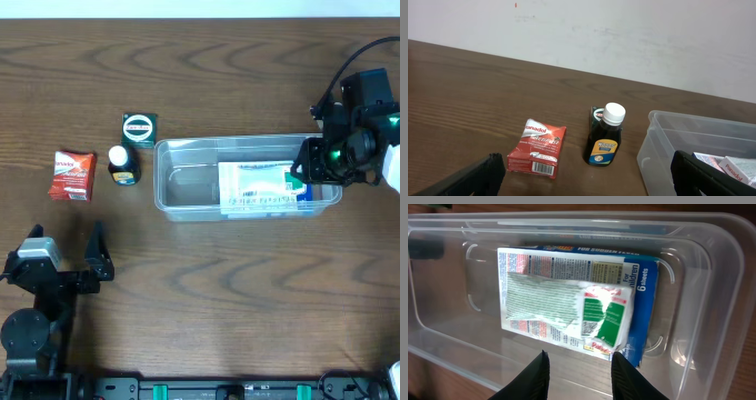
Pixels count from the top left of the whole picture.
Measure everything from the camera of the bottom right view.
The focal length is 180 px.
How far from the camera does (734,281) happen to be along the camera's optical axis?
0.149 m

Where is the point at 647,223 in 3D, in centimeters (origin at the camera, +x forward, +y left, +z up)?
(16.5, -6.3, 7.3)

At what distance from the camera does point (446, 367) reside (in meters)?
0.343

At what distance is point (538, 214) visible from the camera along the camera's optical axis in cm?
20.4

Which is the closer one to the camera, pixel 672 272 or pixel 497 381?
pixel 672 272

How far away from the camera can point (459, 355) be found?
0.320 metres

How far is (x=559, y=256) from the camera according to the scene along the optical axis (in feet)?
0.557

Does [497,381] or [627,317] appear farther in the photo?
[497,381]

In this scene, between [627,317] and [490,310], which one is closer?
[627,317]

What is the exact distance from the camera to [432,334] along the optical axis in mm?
340

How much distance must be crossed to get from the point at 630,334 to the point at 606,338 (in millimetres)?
25

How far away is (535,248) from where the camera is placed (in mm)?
180

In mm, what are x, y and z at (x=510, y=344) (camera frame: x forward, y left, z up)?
(265, 105, -65)

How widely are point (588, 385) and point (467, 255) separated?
0.832ft

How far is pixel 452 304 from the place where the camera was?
0.978 ft

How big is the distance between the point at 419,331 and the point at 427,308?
6.6 centimetres

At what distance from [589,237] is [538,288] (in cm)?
7.7
